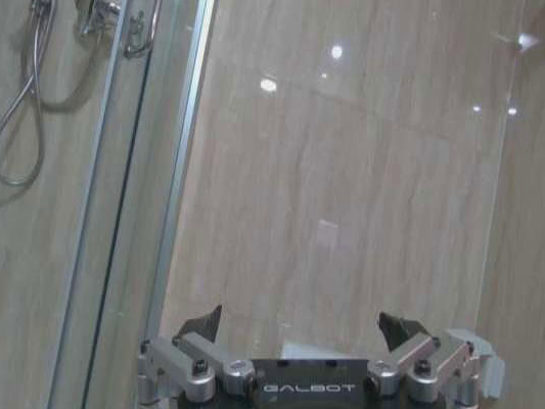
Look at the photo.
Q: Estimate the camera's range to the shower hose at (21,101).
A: 106 cm
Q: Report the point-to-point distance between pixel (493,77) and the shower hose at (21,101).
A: 154 cm
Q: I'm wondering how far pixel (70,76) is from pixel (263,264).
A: 74 cm
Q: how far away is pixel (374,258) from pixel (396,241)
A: 8 cm
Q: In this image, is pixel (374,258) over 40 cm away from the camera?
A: yep
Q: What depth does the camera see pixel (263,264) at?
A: 103 cm
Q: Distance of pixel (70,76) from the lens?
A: 106 cm
